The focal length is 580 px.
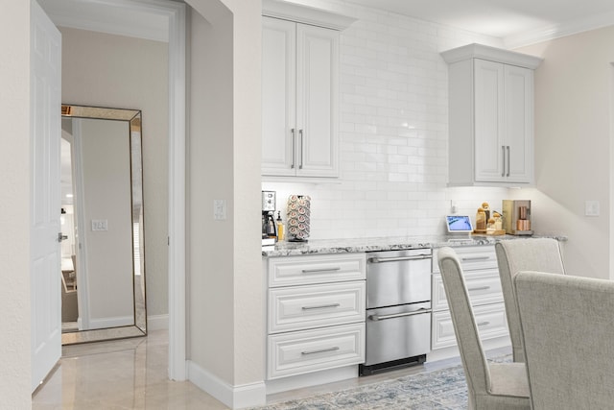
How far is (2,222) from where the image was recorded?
234 cm

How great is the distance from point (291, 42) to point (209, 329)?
1975 millimetres

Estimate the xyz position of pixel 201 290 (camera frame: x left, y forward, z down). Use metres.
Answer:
(0.67, 3.68, 0.55)

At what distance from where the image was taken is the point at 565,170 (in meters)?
5.06

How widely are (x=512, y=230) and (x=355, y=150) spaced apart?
1.76m

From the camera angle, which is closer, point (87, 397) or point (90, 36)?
point (87, 397)

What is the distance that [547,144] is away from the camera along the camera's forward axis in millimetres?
5184

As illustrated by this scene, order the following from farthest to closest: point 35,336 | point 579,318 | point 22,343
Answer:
point 35,336, point 22,343, point 579,318

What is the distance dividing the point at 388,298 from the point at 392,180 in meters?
1.22

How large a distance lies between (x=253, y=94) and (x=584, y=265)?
3.29m

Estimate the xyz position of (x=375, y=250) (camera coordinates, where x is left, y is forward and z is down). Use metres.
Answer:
(-0.46, 3.83, 0.30)

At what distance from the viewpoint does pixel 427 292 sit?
4.09 meters

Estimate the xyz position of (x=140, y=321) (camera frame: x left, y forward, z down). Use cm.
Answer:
(152, 525, 106)

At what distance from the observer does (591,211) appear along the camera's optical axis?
4871mm

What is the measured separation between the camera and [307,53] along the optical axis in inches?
157

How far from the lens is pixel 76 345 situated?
15.8 feet

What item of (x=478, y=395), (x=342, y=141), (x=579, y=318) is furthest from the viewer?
(x=342, y=141)

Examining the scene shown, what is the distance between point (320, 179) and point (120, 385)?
75.0 inches

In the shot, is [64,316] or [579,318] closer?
[579,318]

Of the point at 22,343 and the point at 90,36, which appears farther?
the point at 90,36

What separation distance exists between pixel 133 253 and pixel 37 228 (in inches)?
72.1

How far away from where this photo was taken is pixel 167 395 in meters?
3.53

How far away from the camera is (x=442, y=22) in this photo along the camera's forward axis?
5023 millimetres
